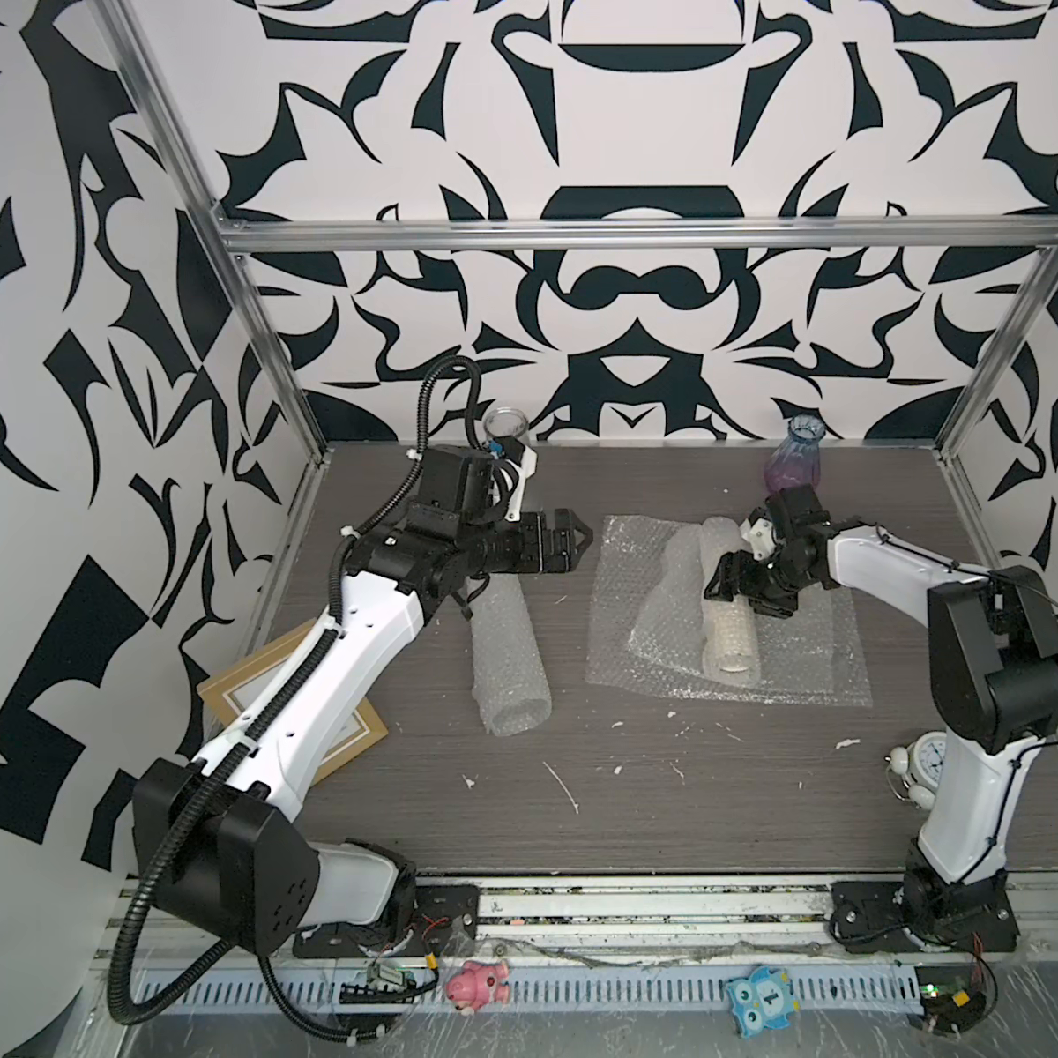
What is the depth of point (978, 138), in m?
0.859
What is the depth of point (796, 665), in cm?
94.2
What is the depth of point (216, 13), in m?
0.757
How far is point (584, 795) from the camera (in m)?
0.846
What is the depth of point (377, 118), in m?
0.831
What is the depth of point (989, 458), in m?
1.158
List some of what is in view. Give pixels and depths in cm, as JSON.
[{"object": "left bubble-wrapped roll", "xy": [507, 664], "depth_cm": 86.2}, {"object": "black corrugated cable hose", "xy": [338, 1038], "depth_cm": 68.1}, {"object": "pink toy figure", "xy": [479, 985], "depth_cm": 69.4}, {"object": "white alarm clock", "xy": [905, 764], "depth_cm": 83.0}, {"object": "blue toy figure", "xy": [765, 998], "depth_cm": 69.7}, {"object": "wooden picture frame", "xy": [361, 732], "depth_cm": 86.4}]
